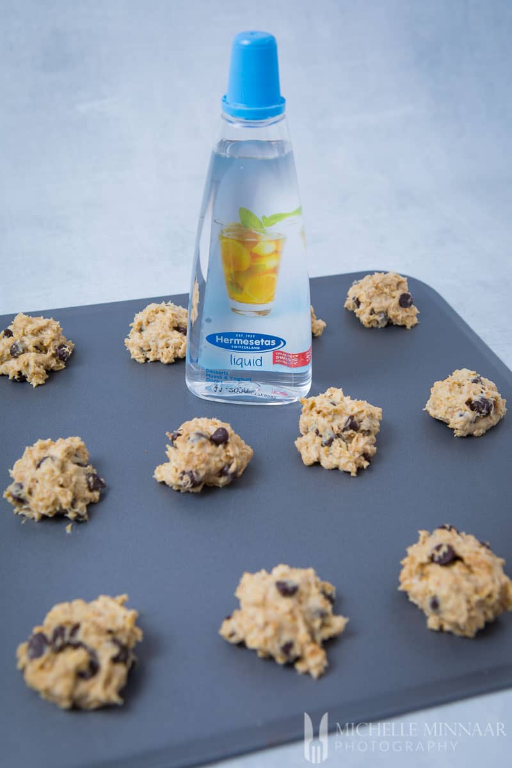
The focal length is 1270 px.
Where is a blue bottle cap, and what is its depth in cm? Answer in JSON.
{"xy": [253, 77], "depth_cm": 54.8}
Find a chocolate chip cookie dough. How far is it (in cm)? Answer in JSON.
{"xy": [285, 617], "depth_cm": 48.6}
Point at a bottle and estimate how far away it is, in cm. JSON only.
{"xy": [250, 246], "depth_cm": 58.2}
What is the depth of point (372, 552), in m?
0.529
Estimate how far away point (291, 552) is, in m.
0.528
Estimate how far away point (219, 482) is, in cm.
56.0
